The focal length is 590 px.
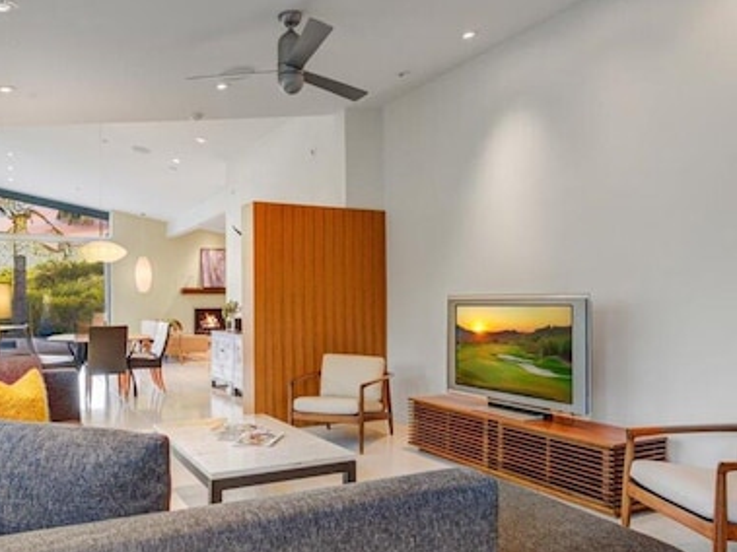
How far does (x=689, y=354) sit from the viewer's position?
3655 mm

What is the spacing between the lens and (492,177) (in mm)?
5052

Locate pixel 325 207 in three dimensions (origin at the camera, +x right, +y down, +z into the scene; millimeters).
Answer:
(-460, -704, 6180)

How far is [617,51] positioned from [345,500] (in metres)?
3.82

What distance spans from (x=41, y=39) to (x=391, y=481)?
3.93 meters

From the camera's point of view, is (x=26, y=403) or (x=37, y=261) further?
(x=37, y=261)

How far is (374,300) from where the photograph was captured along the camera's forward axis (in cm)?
621

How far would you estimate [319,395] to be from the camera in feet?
18.6

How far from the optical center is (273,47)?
14.4ft

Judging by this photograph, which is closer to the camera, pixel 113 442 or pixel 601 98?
pixel 113 442

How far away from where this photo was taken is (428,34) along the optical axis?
4.56m

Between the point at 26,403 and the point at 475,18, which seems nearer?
the point at 26,403

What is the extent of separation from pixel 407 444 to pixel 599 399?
168 centimetres

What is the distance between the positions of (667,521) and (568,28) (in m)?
3.34

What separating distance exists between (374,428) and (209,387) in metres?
3.51

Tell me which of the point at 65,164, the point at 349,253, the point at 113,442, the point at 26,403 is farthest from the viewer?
the point at 65,164

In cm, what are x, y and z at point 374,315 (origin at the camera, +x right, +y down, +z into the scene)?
(5, 43, 620)

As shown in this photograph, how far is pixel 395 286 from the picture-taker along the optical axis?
243 inches

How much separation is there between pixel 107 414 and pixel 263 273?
2436 mm

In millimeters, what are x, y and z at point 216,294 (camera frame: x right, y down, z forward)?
(-3670, 463, 13991)

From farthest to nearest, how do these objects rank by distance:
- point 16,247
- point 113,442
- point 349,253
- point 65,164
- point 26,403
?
point 16,247
point 65,164
point 349,253
point 26,403
point 113,442

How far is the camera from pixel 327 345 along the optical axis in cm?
590

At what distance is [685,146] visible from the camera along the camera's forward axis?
12.2 feet
